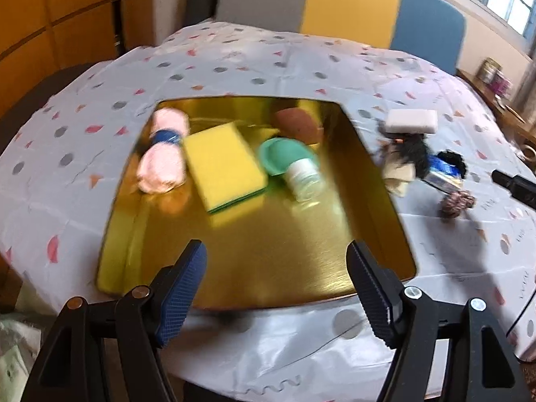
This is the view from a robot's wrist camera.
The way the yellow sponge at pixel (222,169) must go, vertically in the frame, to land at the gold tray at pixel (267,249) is down.
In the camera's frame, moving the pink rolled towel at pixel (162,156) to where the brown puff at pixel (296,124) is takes 16 centimetres to the right, 5 centimetres up and 7 centimetres forward.
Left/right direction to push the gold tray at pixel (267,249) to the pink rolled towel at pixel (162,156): left.
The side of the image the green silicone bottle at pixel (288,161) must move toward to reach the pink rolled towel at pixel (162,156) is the left.
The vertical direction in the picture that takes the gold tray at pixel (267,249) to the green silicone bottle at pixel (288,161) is up.
